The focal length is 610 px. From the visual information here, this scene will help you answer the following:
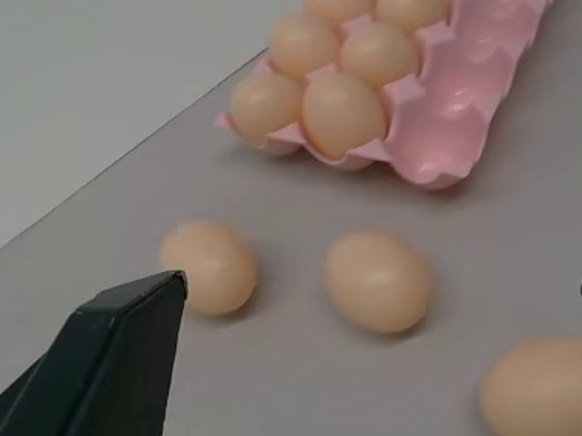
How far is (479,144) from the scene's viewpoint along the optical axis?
27.9cm

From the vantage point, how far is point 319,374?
0.771 feet

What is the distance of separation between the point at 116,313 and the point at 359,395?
0.164 meters

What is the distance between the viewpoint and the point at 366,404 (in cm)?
22.2

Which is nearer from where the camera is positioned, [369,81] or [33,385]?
[33,385]

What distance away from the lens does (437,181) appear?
27.3 cm

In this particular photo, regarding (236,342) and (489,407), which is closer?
(489,407)

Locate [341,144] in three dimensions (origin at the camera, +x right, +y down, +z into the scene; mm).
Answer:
(24, -34, 290)

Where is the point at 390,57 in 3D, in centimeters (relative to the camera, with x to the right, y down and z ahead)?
(5.0, -7.9, 30.7)

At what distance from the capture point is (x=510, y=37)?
13.03 inches

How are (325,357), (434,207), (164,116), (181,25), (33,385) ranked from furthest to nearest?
(181,25)
(164,116)
(434,207)
(325,357)
(33,385)

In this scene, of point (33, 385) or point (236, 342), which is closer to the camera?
point (33, 385)

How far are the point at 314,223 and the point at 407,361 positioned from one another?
0.292 feet

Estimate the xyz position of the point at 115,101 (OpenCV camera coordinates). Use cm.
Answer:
(-11.6, -7.7, 41.7)

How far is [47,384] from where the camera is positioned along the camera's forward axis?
66mm

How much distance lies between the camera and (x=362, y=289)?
0.743ft

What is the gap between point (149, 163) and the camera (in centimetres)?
36.0

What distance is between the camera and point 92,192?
35.3 centimetres

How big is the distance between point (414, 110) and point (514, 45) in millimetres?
65

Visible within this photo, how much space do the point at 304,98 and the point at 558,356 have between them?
0.563ft

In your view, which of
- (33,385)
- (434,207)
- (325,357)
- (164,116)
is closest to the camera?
(33,385)

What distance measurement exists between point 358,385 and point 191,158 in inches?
7.01

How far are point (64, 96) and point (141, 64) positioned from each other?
0.058 m
